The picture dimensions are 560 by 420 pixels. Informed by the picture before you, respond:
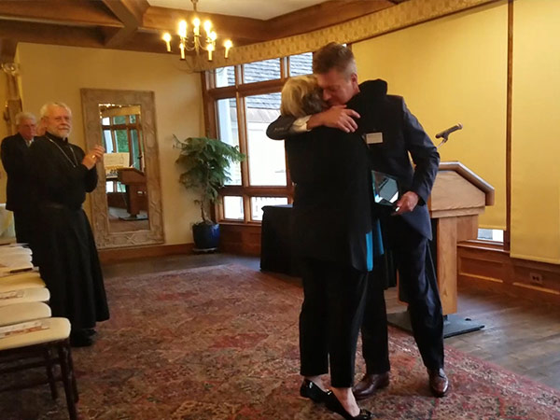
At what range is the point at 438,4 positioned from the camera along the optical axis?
4.31 metres

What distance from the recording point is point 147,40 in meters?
6.41

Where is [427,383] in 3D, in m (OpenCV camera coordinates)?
(0.73, 0.86, 2.38)

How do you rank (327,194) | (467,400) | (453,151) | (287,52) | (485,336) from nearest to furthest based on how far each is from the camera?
(327,194)
(467,400)
(485,336)
(453,151)
(287,52)

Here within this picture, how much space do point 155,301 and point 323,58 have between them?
2.99m

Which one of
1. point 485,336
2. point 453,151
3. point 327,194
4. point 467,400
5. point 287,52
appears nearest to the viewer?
point 327,194

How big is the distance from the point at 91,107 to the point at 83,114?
0.14 meters

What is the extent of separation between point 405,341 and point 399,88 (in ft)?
9.18

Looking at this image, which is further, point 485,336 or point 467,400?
point 485,336

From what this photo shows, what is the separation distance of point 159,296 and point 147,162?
2.80m

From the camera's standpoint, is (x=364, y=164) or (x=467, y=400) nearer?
(x=364, y=164)

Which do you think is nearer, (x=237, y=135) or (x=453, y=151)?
(x=453, y=151)

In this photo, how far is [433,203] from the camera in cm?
285

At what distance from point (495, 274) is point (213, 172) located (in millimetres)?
3748

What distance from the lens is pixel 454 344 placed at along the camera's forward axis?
2916 millimetres

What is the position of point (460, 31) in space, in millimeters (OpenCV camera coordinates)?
(1595, -1578, 4215)

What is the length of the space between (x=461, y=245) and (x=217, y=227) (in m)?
3.37

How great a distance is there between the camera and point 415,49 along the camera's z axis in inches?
181

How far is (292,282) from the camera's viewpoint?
4.67 metres

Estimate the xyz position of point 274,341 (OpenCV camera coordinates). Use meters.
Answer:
(-0.03, 0.84, 3.06)

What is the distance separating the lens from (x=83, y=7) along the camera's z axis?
201 inches

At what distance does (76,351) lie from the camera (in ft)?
9.95

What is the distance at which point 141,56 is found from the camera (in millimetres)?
6500
